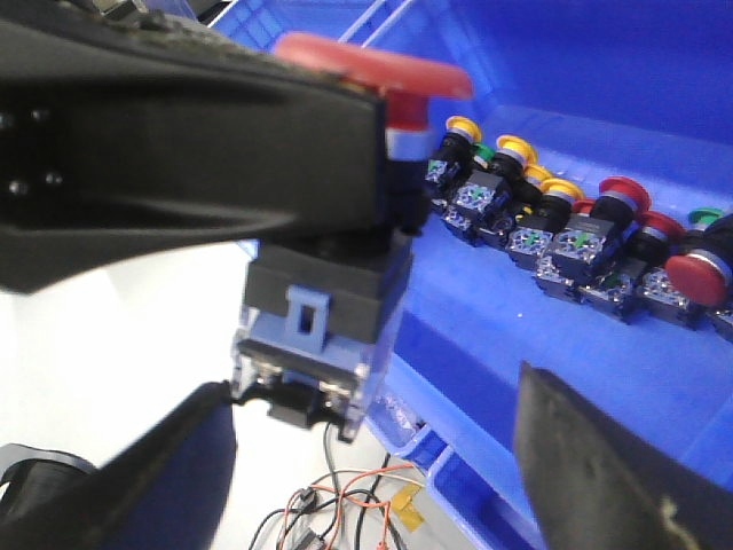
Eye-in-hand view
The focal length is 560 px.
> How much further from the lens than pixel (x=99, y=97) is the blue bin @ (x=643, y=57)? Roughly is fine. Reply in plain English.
Close to 34 centimeters.
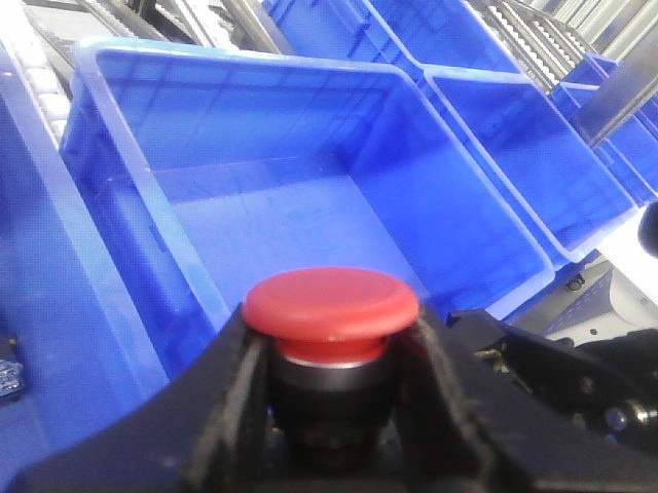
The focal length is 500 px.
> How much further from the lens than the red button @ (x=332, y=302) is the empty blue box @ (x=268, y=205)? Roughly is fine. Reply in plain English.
Close to 50 centimeters.
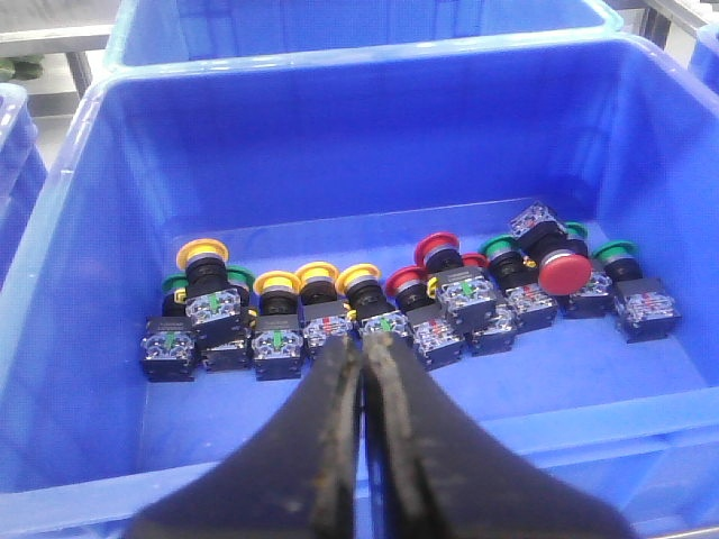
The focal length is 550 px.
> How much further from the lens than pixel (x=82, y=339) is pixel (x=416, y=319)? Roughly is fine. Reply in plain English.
Close to 10 centimeters.
